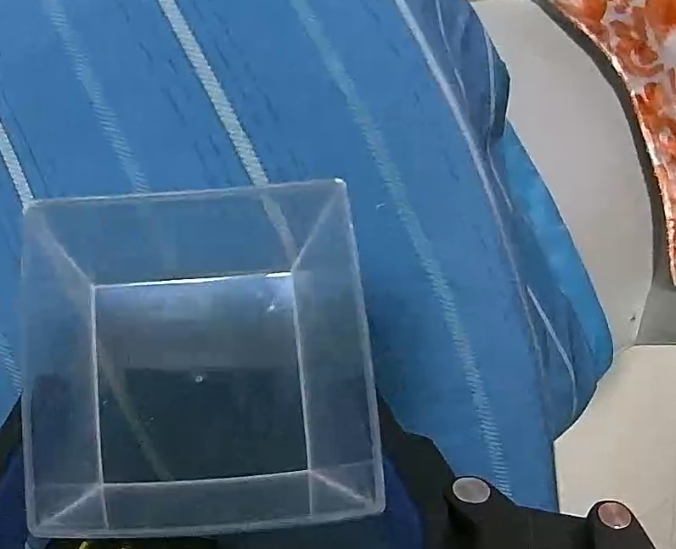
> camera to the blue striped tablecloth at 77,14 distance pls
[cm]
13.7 cm
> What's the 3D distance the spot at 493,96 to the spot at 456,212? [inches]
10.2 in
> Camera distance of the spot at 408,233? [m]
0.158 m
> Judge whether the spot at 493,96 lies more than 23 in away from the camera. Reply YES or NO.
NO
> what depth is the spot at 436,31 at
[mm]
160 mm
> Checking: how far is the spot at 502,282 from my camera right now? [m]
0.164 m
